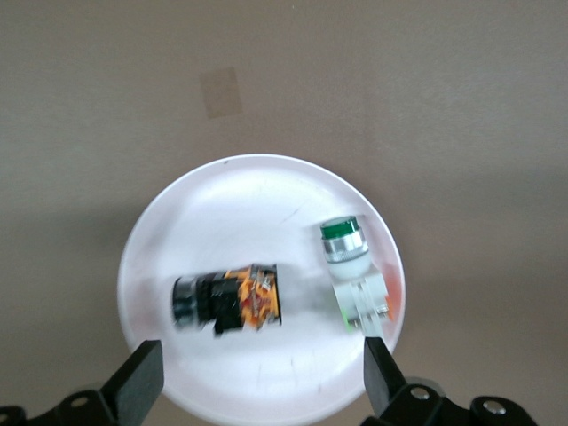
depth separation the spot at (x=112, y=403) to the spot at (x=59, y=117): 11.5 centimetres
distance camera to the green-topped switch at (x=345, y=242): 20.4 centimetres
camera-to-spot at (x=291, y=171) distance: 22.2 centimetres
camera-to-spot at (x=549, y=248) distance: 23.6 centimetres
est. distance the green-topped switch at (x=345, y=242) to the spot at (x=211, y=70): 13.9 centimetres
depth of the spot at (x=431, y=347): 24.5 centimetres
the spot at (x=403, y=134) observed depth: 22.6 centimetres
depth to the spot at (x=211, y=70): 22.1 centimetres
